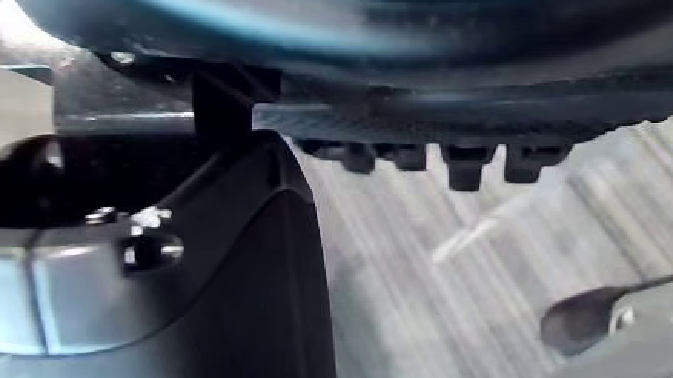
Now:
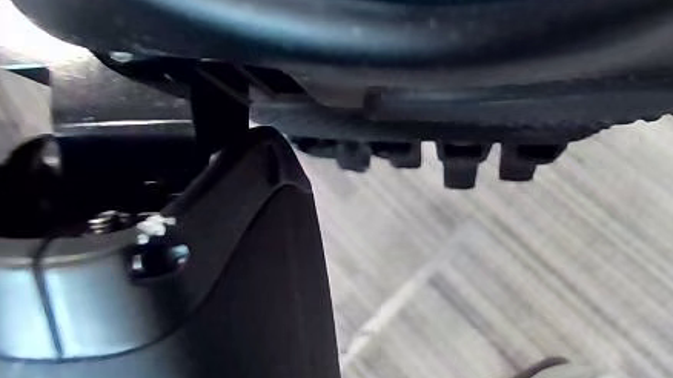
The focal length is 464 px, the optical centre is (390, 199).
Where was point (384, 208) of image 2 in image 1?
hidden
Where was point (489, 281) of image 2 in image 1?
[632, 192]
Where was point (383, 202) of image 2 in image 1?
hidden
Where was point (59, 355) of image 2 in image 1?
moved
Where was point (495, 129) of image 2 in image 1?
on the gripper
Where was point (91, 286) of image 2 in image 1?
moved
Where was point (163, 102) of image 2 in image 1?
moved
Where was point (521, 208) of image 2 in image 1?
out of view
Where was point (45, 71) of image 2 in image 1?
on the gripper
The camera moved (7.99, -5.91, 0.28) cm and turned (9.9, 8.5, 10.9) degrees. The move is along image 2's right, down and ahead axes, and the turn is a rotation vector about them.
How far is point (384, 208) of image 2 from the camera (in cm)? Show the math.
Match in image 1: hidden, so can't triangulate
Estimated depth ~ 63.3 cm
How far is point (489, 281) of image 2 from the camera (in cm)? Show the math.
Match in image 1: (632, 192)
Lens distortion: small
With the camera's turn undone = (632, 192) rotated by (-9.9, -8.5, -10.9) degrees = (553, 233)
Shift in x = 553 - 489 = 64 px
Pixels from centre = 553 - 390 = 163 px
Depth = (focal length * move right - pixels from centre * move ahead) / shift = (464 * 7.99 - 163 * 0.28) / 64 = (3707.36 - 45.64) / 64 = 3661.72 / 64 = 57.2 cm
